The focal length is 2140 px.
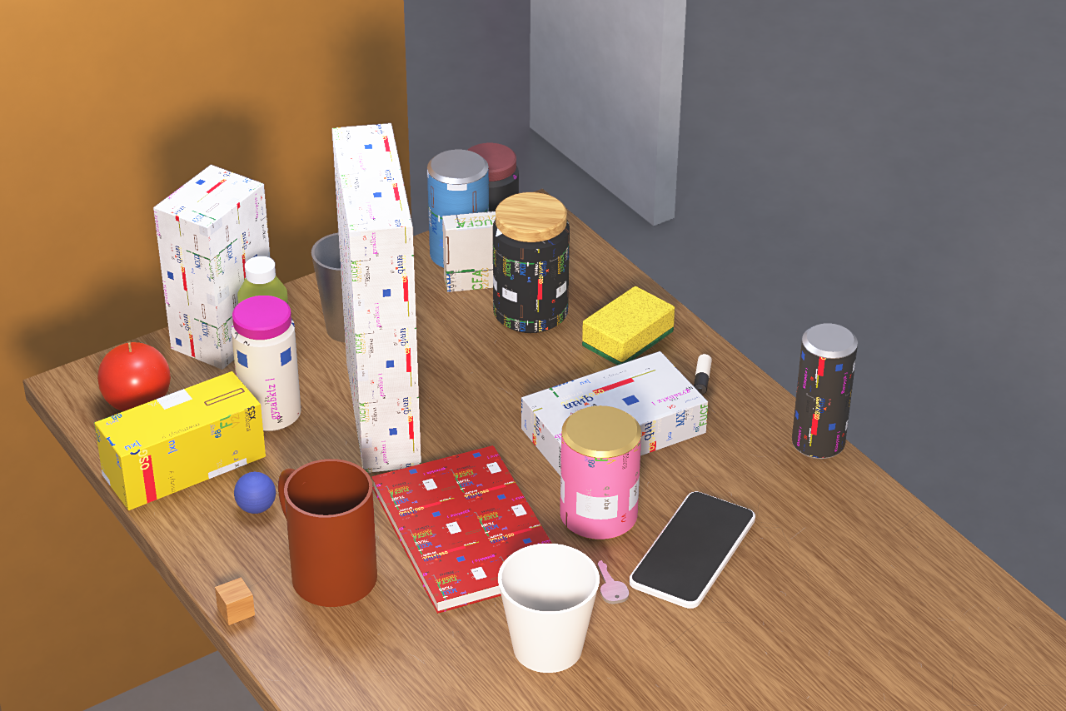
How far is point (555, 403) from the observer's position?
211.8cm

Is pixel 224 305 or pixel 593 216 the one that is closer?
pixel 224 305

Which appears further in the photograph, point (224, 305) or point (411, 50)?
point (411, 50)

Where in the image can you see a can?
(824, 390)

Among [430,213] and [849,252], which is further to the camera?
[849,252]

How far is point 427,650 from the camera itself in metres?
1.91

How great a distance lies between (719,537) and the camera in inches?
79.33

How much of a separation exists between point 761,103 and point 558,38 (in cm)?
50.9

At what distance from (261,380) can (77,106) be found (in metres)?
0.55

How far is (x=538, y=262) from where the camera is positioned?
2.21m

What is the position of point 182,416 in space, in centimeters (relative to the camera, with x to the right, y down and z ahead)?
(-33.6, 5.9, 205.7)

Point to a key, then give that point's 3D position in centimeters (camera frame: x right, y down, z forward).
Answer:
(612, 587), at (7.3, 21.3, 196.8)

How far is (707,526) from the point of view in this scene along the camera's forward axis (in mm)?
2027

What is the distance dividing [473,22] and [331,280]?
2.41m

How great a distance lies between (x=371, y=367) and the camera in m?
2.02

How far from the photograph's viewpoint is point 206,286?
2.16 m

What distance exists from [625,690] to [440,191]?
66.0 cm

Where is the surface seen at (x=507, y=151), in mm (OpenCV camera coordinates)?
(-28, -227, 2382)

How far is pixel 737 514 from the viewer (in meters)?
2.04
